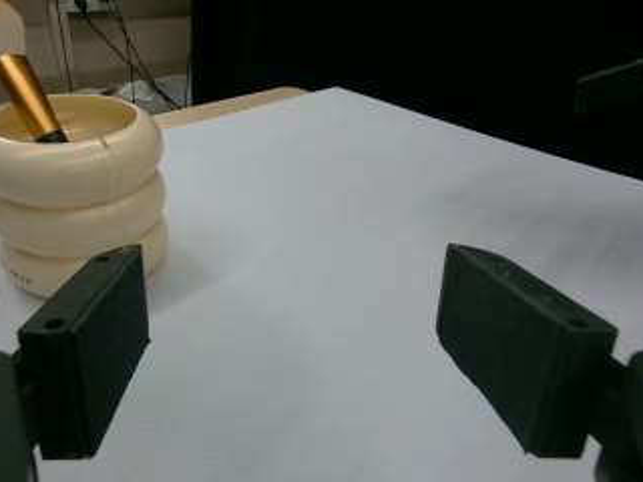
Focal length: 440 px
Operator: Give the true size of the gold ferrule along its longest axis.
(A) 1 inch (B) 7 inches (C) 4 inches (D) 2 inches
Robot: (D)
